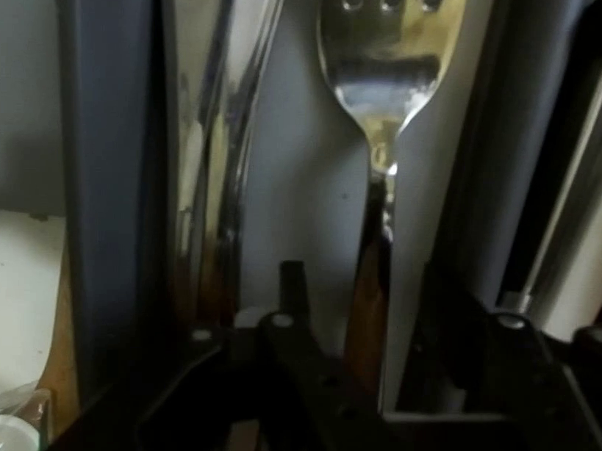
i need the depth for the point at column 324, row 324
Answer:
about 18.8 cm
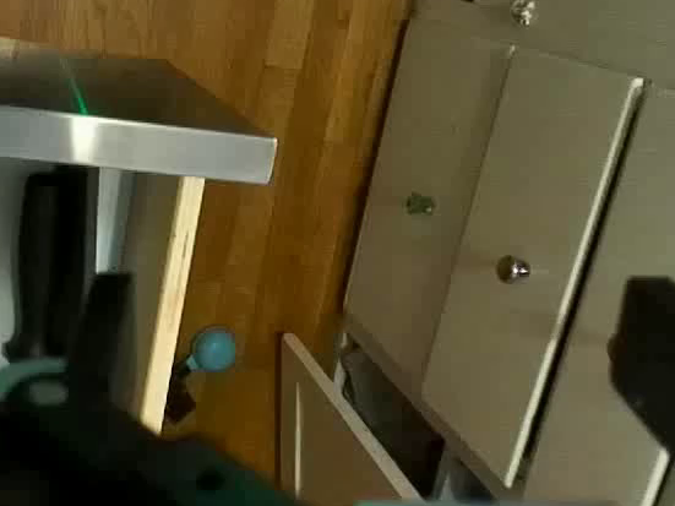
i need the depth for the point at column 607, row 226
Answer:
about 94.4 cm
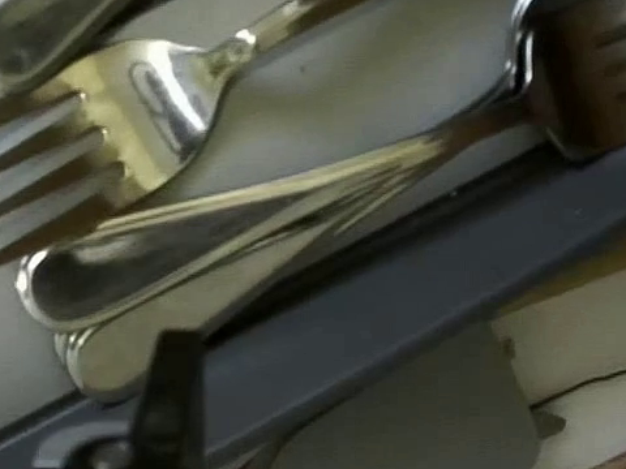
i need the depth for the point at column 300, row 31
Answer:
about 25.4 cm
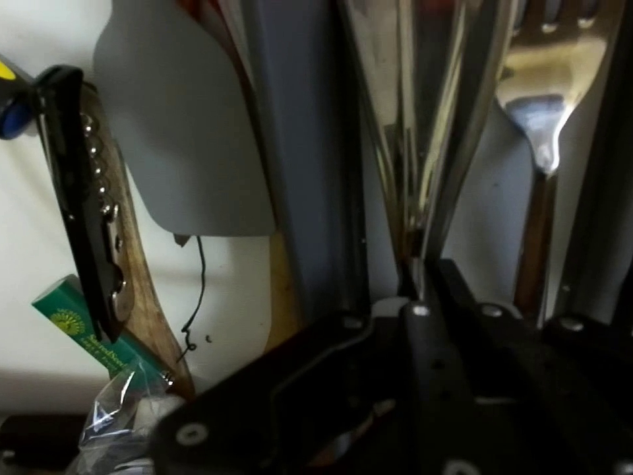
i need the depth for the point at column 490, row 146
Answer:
about 17.3 cm
